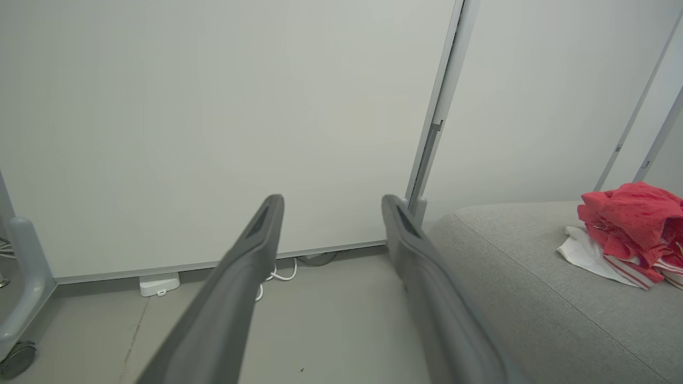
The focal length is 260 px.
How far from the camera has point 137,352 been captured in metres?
0.53

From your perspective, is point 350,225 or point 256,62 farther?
point 350,225

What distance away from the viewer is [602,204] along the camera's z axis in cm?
39.7

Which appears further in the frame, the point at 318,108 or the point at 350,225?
the point at 350,225

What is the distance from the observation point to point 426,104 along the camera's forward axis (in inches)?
28.99

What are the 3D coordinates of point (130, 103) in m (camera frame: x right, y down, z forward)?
(-0.410, -0.158, 0.493)

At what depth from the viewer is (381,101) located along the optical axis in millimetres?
681

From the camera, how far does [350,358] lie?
584 mm

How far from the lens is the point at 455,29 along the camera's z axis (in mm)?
677

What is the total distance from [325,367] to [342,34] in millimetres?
738

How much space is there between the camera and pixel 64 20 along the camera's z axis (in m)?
0.41

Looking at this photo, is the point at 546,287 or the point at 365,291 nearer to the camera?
the point at 546,287

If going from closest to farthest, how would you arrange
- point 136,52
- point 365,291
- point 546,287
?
point 546,287 < point 136,52 < point 365,291

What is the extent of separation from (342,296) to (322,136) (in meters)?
0.46

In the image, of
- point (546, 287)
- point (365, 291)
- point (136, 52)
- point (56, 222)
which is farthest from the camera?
point (365, 291)

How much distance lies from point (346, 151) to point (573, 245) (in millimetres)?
513

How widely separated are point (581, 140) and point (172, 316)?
5.079 ft

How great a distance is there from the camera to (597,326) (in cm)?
32.2

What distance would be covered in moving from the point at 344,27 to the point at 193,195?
51.9 centimetres

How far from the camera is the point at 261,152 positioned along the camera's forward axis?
0.63m

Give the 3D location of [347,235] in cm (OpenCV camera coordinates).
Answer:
(2.0, 16.4, 83.2)

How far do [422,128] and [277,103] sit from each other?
42.1 cm

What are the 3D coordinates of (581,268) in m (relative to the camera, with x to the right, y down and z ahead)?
(0.382, 0.133, 0.398)
